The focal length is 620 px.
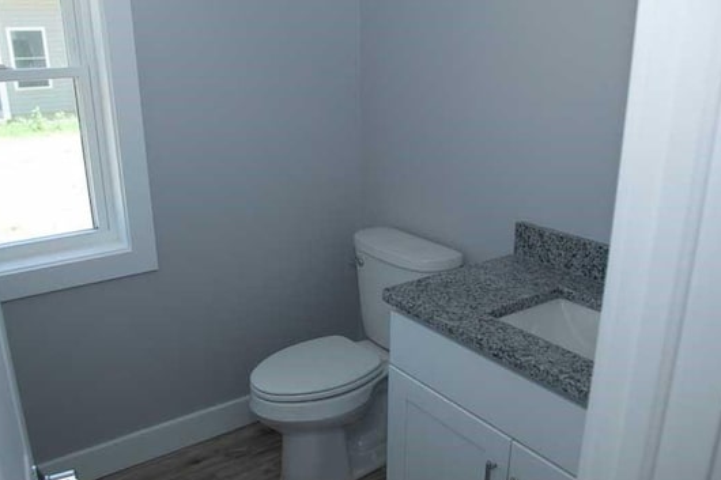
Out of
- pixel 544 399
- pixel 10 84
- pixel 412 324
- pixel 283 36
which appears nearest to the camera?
pixel 544 399

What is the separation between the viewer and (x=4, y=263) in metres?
1.97

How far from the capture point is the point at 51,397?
2.08 metres

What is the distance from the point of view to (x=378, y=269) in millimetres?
2222

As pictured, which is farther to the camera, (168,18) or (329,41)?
(329,41)

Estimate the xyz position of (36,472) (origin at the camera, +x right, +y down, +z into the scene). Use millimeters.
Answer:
(-522, 374, 970)

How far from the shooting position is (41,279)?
1.97 meters

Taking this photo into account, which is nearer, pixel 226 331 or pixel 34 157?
pixel 34 157

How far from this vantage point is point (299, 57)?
2.33m

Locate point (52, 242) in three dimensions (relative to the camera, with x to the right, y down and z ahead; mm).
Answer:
(-1047, 9, 2072)

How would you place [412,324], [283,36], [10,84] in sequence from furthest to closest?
[283,36], [10,84], [412,324]

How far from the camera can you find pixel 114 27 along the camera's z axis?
75.6 inches

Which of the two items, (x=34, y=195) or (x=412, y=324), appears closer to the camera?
(x=412, y=324)

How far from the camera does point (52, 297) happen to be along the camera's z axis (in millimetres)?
2015

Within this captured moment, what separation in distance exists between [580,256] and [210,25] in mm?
1407

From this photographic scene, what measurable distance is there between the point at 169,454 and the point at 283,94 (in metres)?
1.46

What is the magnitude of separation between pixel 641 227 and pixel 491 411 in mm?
941

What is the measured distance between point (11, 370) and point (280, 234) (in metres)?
1.54

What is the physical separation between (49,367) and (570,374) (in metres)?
1.69

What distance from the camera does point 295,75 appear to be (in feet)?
7.66

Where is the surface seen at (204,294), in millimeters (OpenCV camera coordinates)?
(-591, 206, 2329)

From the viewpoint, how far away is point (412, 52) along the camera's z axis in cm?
221

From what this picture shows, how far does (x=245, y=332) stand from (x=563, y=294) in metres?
1.29
